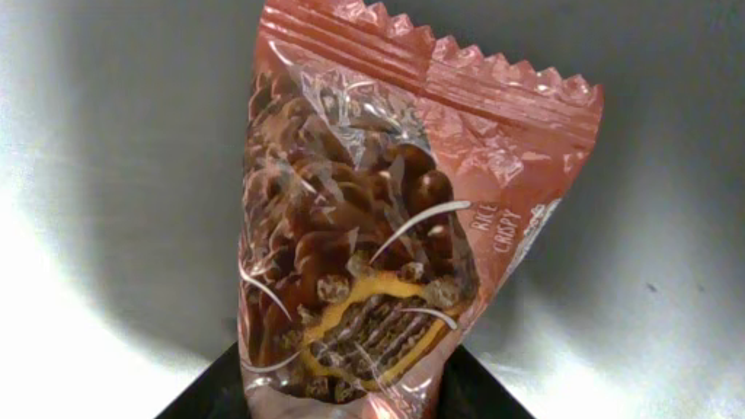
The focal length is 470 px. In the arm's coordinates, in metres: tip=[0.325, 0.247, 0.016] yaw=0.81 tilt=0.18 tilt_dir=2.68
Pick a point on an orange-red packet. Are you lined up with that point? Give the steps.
Orange-red packet: at (419, 146)
Spot straight below the gripper: (337, 359)
Error right in the image: about 0.012 m
Error up in the image: about 0.047 m
Image right, in the arm's axes = (cos(yaw), sin(yaw)) = (cos(0.81), sin(0.81)) = (0.689, 0.724)
Image up, in the arm's axes = (-sin(yaw), cos(yaw)) = (-0.724, 0.689)
Move = error right * image right + error up * image up = 0.012 * (0.689, 0.724) + 0.047 * (-0.724, 0.689) = (-0.026, 0.041) m
Target = tip + move = (0.325, 0.247) + (-0.026, 0.041) = (0.299, 0.288) m
Length of the move = sqrt((-0.026)^2 + 0.041^2) = 0.049 m
Lined up (within 0.02 m)? 0.049 >= 0.02, so no
